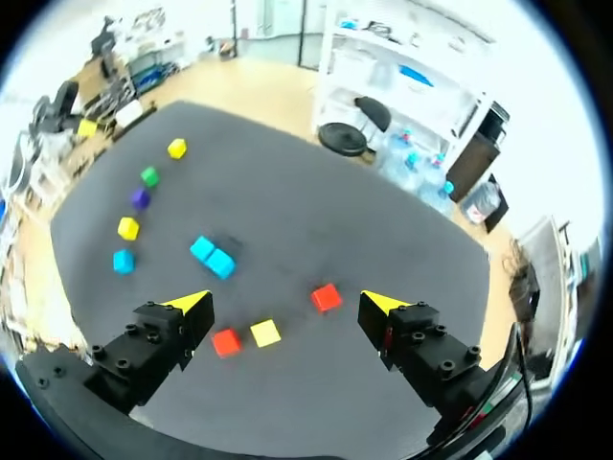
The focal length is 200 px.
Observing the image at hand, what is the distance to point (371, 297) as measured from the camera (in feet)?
0.310

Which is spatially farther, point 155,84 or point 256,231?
point 155,84

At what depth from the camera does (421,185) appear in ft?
3.297

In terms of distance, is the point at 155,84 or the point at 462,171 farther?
the point at 155,84

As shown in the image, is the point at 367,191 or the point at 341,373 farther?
the point at 367,191

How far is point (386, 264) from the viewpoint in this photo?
0.323m

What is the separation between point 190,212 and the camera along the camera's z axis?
0.350 metres

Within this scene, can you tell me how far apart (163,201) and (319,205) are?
31.9 centimetres

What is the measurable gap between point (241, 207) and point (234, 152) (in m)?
0.158

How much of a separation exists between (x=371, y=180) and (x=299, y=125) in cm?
156.4

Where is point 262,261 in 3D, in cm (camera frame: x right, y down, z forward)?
(-4.7, 6.0, 31.4)

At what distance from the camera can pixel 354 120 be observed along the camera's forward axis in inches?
53.00

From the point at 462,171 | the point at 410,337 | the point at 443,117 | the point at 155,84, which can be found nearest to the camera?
the point at 410,337

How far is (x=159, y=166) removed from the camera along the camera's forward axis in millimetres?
407

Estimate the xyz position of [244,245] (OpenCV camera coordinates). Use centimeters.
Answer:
(-7.9, 3.7, 32.5)

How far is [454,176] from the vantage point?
1.225m

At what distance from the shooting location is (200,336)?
8.4 cm

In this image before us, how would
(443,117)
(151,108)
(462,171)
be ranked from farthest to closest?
(151,108) → (462,171) → (443,117)

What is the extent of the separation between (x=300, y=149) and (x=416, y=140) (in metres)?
1.284

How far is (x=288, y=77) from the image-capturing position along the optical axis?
240.5cm

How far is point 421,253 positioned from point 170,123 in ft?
2.522

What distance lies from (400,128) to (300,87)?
1554 millimetres

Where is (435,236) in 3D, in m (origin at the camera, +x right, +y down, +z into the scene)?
(0.310, 0.029, 0.361)
